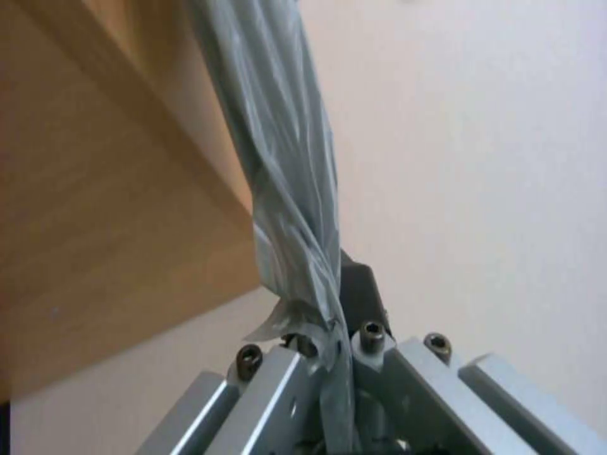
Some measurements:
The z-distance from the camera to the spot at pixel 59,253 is one hundred seventy-four millimetres.
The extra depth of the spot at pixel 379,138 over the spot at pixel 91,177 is two hundred thirty-nine millimetres.
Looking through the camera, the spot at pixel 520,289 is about three hundred eighteen millimetres away.
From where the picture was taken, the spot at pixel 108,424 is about three hundred fifty-six millimetres away.
